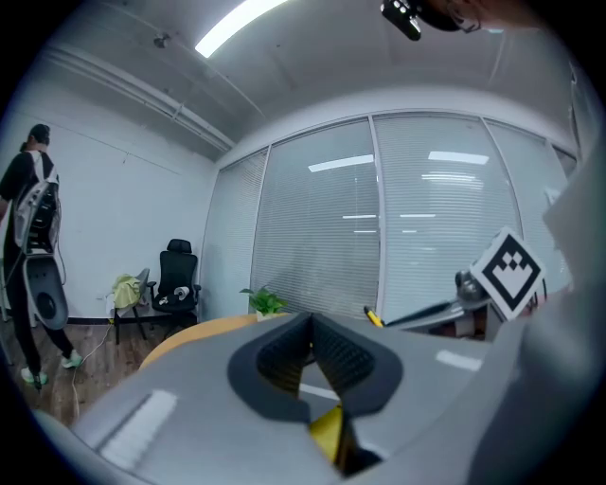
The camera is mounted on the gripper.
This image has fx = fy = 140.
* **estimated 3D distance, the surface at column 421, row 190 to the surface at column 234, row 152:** 92.6 inches
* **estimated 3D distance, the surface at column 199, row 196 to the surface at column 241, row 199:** 40.3 inches
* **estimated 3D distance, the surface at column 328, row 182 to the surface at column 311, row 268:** 26.7 inches
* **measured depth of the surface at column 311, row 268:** 40.1 inches
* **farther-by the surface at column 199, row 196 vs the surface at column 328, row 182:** 32.0 inches
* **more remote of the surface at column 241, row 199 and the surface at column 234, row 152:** the surface at column 234, row 152
